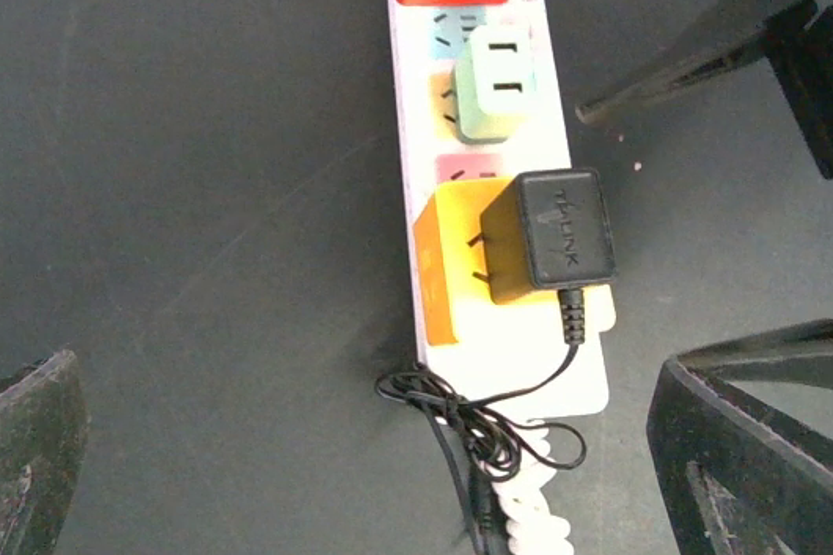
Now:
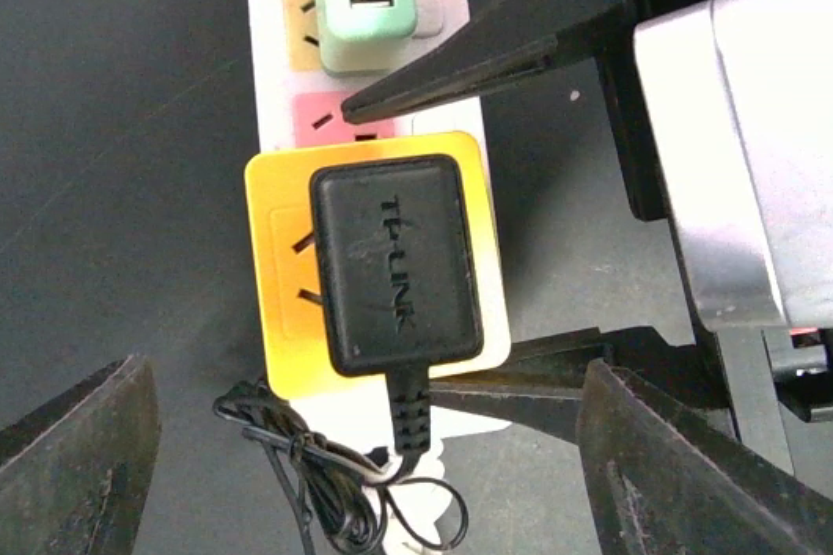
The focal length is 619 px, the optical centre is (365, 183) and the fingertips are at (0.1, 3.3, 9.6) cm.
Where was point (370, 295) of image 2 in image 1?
[552, 244]
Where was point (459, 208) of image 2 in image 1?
[600, 198]
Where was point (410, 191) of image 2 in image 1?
[572, 186]
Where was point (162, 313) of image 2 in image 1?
[326, 320]
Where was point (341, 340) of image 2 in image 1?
[537, 267]
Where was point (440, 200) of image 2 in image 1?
[590, 192]
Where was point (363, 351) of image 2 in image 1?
[550, 275]
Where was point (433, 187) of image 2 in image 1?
[585, 184]
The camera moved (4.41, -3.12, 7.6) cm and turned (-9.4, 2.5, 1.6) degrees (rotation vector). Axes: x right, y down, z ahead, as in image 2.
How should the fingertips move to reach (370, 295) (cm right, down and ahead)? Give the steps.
Same point in image 1: (552, 244)
Lens distortion: small
Corrected for the turn = (552, 244) rotated by (9.4, -2.5, -1.6) degrees = (523, 137)
Disparity in y = 137 − 295 = -158 px
Pixels from centre = 137 − 183 = -46 px
Depth = (focal length × move down − pixels from centre × move ahead) ÷ disparity = (619 × (-3.12) − (-46) × 7.6) ÷ (-158) = (-1931.28 − (-349.6)) ÷ (-158) = -1581.68 ÷ (-158) = 10.0 cm
Right of the camera = (x − centre x) × depth ÷ focal length = (370 − 365) × 10.0 ÷ 619 = 0.1 cm
Down from the camera = (y − centre y) × depth ÷ focal length = (295 − 183) × 10.0 ÷ 619 = 1.8 cm
From the fingertips = (right, down, depth) − fingertips = (0.1, 1.8, 10.0) − (0.1, 3.3, 9.6) = (0.0, -1.5, 0.4) cm
Between the fingers? maybe
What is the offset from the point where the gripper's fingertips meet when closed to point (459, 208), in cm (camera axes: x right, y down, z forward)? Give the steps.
Same point in image 1: (600, 198)
Lens distortion: small
Corrected for the turn = (600, 198) rotated by (9.4, -2.5, -1.6) degrees = (571, 90)
Disparity in y = 90 − 208 = -118 px
Pixels from centre = 90 − 183 = -93 px
Depth = (focal length × move down − pixels from centre × move ahead) ÷ disparity = (619 × (-3.12) − (-93) × 7.6) ÷ (-118) = (-1931.28 − (-706.8)) ÷ (-118) = -1224.48 ÷ (-118) = 10.4 cm
Right of the camera = (x − centre x) × depth ÷ focal length = (459 − 365) × 10.4 ÷ 619 = 1.6 cm
Down from the camera = (y − centre y) × depth ÷ focal length = (208 − 183) × 10.4 ÷ 619 = 0.4 cm
From the fingertips = (right, down, depth) − fingertips = (1.6, 0.4, 10.4) − (0.1, 3.3, 9.6) = (1.5, -2.9, 0.8) cm
Between the fingers? no
